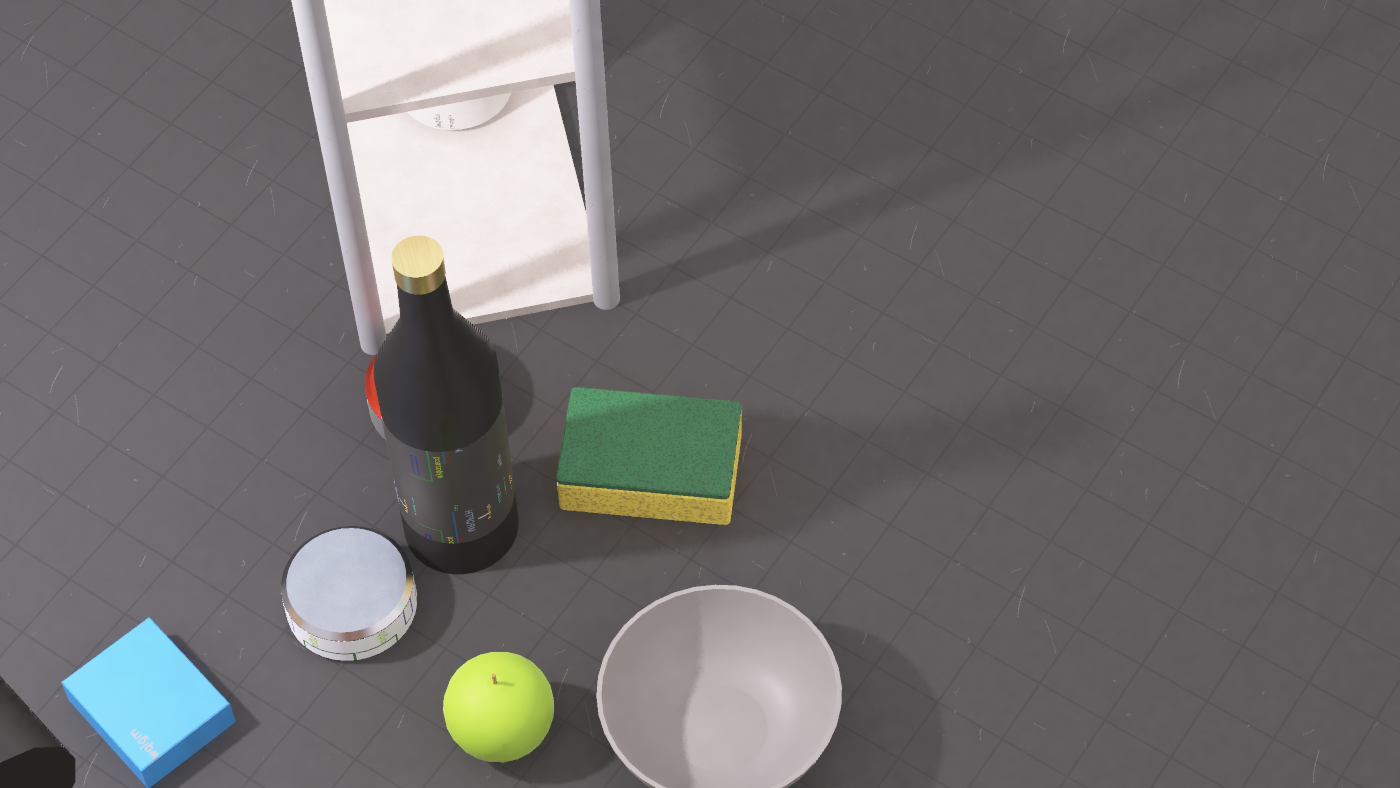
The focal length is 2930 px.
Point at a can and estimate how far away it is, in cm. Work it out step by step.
Pixel: (349, 593)
Opposite edges: (336, 528), (362, 659)
Size in the image = sqrt((362 - 336)**2 + (659 - 528)**2) = 134 px
Physical size ~ 8.8 cm
Distance = focal length * physical size / size in the image = 2930 * 8.8 / 134 = 192.4 cm
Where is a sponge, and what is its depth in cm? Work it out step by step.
Pixel: (649, 455)
Opposite edges: (561, 447), (737, 463)
Size in the image = sqrt((737 - 561)**2 + (463 - 447)**2) = 177 px
Physical size ~ 11.6 cm
Distance = focal length * physical size / size in the image = 2930 * 11.6 / 177 = 192.0 cm
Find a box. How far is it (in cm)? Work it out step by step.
Pixel: (148, 702)
Opposite edges: (103, 651), (194, 752)
Size in the image = sqrt((194 - 103)**2 + (752 - 651)**2) = 136 px
Physical size ~ 8.9 cm
Distance = focal length * physical size / size in the image = 2930 * 8.9 / 136 = 191.7 cm
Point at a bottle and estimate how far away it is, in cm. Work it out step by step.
Pixel: (444, 422)
Opposite edges: (381, 413), (501, 396)
Size in the image = sqrt((501 - 381)**2 + (413 - 396)**2) = 121 px
Physical size ~ 7.4 cm
Distance = focal length * physical size / size in the image = 2930 * 7.4 / 121 = 179.2 cm
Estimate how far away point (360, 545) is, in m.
1.889
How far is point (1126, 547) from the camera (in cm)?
191.9
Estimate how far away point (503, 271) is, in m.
2.039
